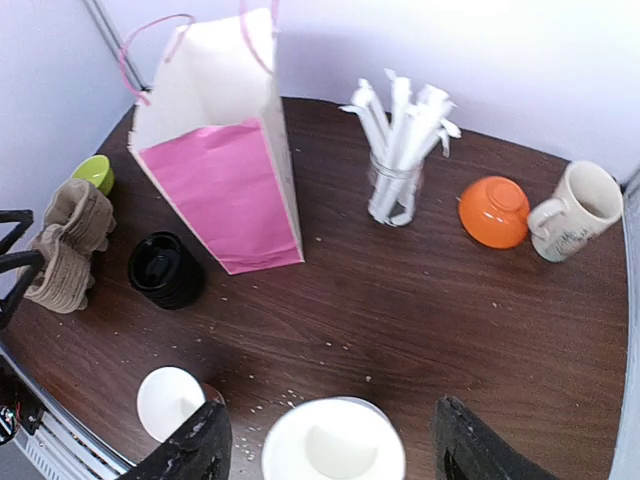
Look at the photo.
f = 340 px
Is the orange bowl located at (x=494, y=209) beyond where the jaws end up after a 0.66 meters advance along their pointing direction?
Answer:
No.
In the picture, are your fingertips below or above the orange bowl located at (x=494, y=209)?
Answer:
Below.
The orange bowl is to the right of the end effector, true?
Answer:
Yes.
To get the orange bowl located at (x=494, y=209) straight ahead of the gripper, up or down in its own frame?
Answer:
Down.
